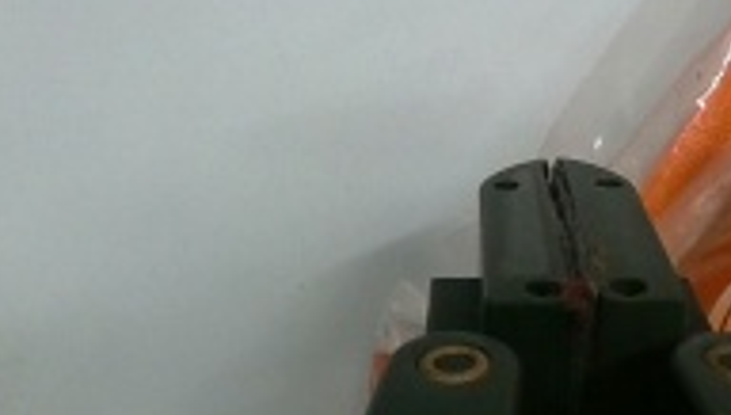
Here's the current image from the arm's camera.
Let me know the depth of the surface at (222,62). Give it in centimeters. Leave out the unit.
14.6
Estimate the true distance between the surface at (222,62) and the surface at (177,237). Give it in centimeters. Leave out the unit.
3.3
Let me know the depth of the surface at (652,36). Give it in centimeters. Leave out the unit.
13.8
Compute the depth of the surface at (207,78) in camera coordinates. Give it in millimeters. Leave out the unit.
145
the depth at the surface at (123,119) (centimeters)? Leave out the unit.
14.3
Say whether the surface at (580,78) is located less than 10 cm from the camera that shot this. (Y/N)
N.
